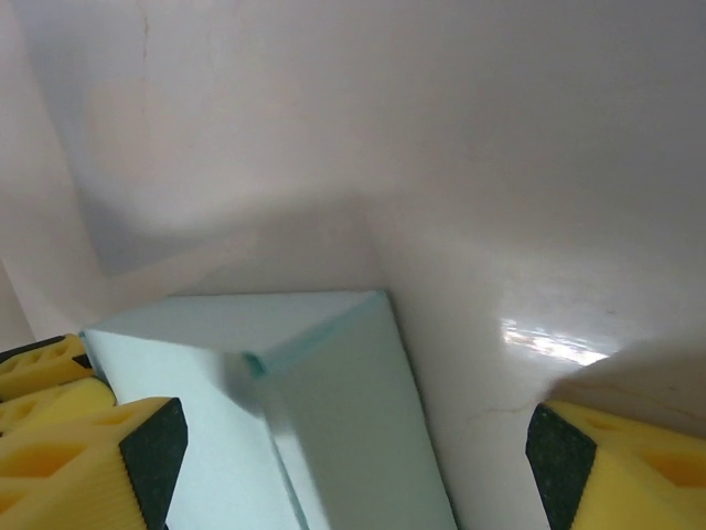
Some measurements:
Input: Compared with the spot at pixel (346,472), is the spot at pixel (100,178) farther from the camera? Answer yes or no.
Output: yes
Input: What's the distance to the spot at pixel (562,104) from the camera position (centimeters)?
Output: 7.0 centimeters
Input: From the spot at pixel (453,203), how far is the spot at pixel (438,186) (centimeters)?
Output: 0.5 centimeters
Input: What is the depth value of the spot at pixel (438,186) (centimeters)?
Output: 9.1 centimeters
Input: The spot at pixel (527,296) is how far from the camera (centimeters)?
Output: 8.6 centimeters
